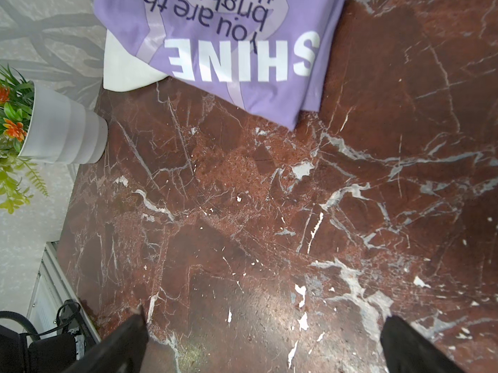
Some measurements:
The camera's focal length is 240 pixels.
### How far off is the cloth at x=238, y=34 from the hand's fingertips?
Around 8.3 inches to the cloth at x=238, y=34.

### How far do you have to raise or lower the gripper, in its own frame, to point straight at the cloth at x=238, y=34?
It's 4.2 inches up in the gripper's frame.

